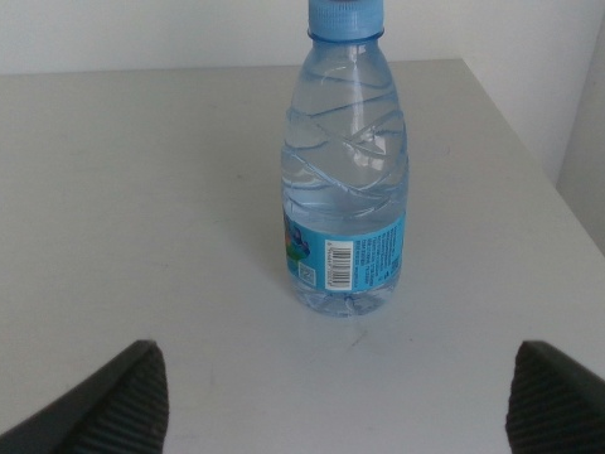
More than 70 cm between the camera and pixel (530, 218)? Nope.
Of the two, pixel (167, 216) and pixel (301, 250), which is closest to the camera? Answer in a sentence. Pretty sure it's pixel (301, 250).
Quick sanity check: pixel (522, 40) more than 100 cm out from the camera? Nope.
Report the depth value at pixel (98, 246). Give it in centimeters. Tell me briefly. Estimated at 37.2 cm.
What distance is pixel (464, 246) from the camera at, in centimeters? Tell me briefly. Somewhere near 37.2 cm.
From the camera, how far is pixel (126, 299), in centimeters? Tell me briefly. Roughly 33.4 cm.
